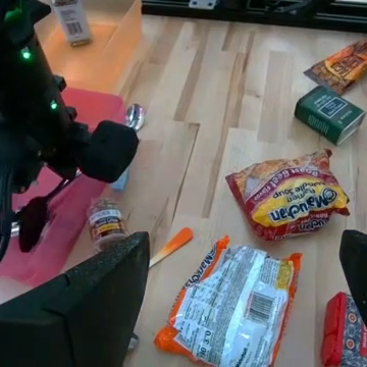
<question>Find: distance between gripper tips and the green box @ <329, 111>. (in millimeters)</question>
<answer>405 mm</answer>
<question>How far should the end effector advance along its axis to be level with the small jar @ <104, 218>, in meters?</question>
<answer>0.235 m</answer>
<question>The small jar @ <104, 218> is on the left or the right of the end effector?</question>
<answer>left</answer>
